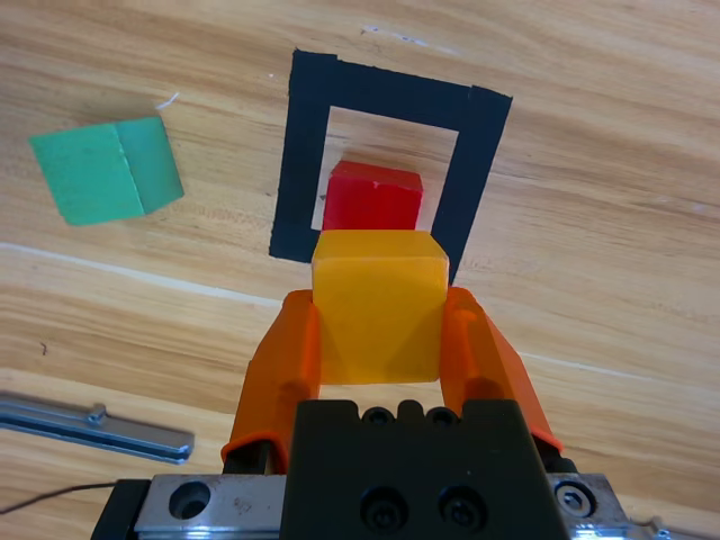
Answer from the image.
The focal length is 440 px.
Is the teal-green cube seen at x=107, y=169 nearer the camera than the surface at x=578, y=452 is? yes
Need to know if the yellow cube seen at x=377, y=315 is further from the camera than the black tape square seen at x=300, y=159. no
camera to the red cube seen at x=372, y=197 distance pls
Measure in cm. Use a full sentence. Looking through the camera, the red cube seen at x=372, y=197 is about 18.4 cm away.
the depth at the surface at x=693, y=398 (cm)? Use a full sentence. The camera's distance to the surface at x=693, y=398 comes out to 26.1 cm.
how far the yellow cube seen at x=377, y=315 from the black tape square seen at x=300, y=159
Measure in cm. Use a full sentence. The distance from the yellow cube seen at x=377, y=315 to the black tape square seen at x=300, y=159 is 11.9 cm.
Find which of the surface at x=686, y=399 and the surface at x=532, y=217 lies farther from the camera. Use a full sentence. Of the surface at x=686, y=399 and the surface at x=532, y=217, the one with the larger depth is the surface at x=686, y=399.
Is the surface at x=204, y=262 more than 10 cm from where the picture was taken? yes
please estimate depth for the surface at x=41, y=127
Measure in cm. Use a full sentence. Judging by eye, the surface at x=41, y=127 is 22.3 cm from the camera.
